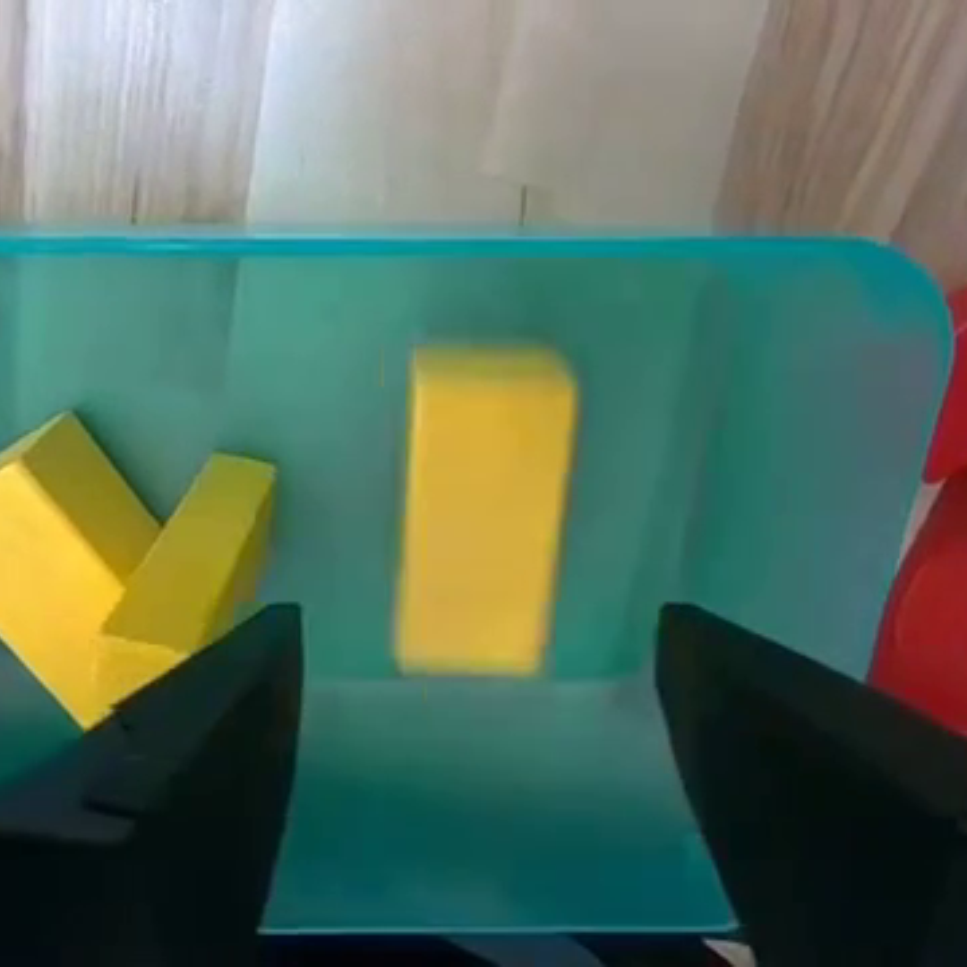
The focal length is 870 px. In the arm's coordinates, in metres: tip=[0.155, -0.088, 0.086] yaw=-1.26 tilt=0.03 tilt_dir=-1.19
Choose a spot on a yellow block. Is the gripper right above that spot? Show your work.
Yellow block: pixel (495, 393)
Going straight down, the gripper lands at: (440, 505)
Gap right in the picture: about 0.009 m
Gap up in the picture: about 0.021 m
Picture right, in the arm's axes = (cos(yaw), sin(yaw)) = (cos(-1.26), sin(-1.26)) = (0.306, -0.952)
Picture up, in the arm's axes = (-sin(yaw), cos(yaw)) = (0.952, 0.306)
Move = gap right * picture right + gap up * picture up = 0.009 * (0.306, -0.952) + 0.021 * (0.952, 0.306) = (0.023, -0.002) m
Goal = tip + move = (0.155, -0.088) + (0.023, -0.002) = (0.178, -0.090) m
Distance to move = sqrt(0.023^2 + (-0.002)^2) = 0.023 m
Lined up (within 0.02 m)? 0.023 >= 0.02, so no
